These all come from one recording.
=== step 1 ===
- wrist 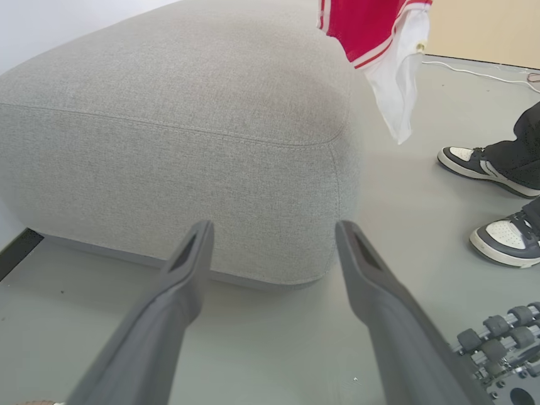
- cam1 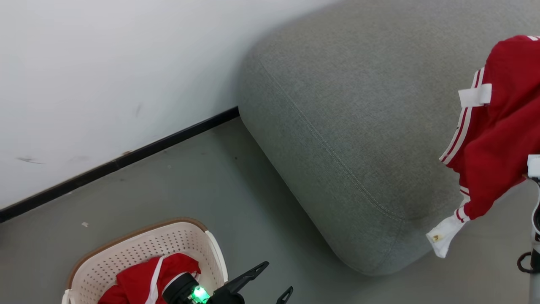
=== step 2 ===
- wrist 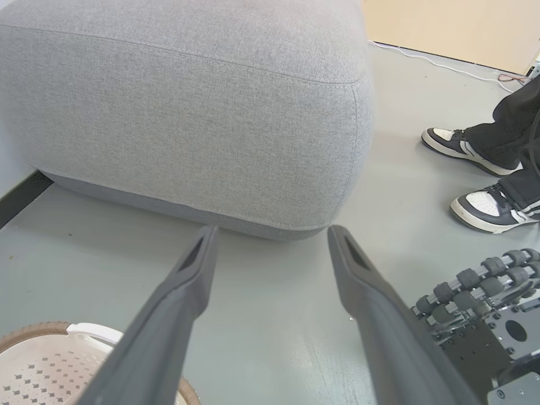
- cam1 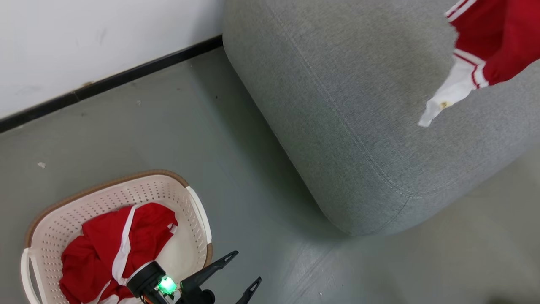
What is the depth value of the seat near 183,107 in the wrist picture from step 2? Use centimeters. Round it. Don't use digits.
thirty-two centimetres
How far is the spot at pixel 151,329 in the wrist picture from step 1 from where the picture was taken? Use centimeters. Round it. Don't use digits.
six centimetres
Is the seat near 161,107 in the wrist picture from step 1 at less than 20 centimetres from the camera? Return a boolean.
false
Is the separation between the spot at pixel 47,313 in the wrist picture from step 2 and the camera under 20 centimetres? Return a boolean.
false
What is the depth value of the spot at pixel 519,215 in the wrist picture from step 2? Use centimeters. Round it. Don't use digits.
sixty centimetres
